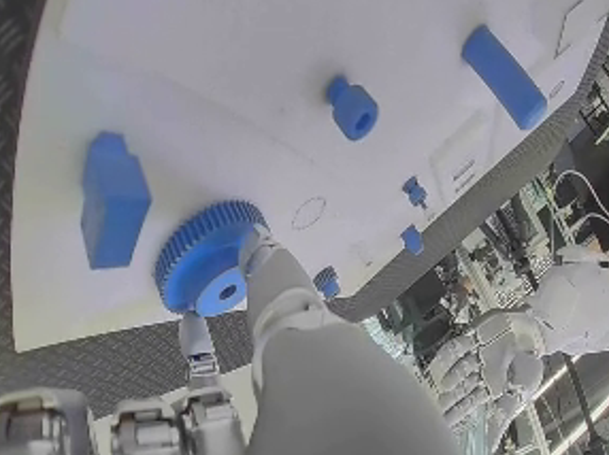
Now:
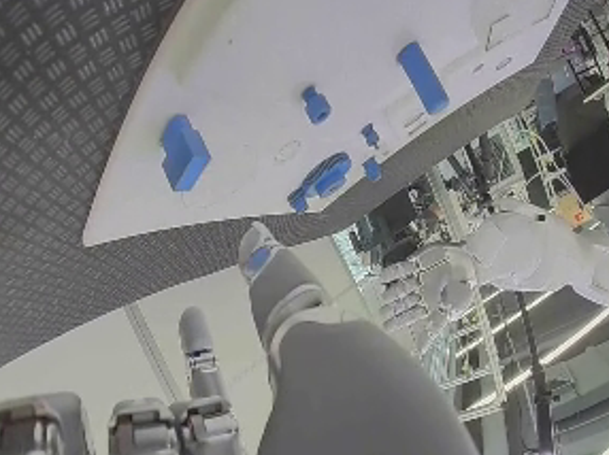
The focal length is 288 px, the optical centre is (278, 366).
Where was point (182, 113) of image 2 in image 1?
[112, 131]
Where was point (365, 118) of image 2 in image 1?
[409, 168]
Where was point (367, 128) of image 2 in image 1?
[410, 183]
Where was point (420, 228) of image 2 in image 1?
[451, 304]
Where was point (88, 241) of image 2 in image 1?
[22, 343]
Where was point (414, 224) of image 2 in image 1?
[444, 300]
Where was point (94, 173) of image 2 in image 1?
[3, 244]
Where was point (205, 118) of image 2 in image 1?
[156, 138]
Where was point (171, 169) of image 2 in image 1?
[90, 222]
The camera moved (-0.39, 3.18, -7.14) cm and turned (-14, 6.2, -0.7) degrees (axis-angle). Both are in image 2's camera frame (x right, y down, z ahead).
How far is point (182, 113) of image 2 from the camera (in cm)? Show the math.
Match in image 1: (112, 131)
Lens distortion: too large to triangulate
Depth by eye ≈ 11.3 cm
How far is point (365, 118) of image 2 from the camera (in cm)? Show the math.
Match in image 1: (409, 168)
Lens distortion: too large to triangulate
Depth by eye ≈ 21.3 cm
